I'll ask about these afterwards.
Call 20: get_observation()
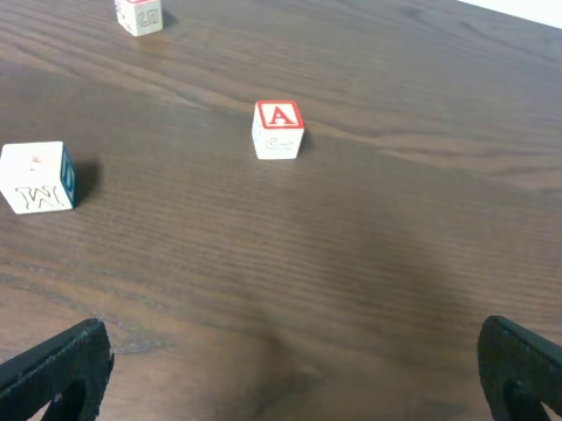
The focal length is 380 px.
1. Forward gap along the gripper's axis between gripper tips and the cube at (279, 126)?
About 0.184 m.
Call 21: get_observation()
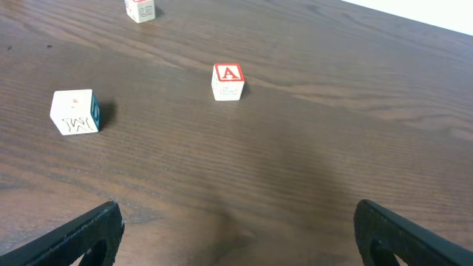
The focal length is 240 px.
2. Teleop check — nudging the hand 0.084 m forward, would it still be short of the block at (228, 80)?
Yes.
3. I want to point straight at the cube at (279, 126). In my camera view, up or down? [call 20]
Up.
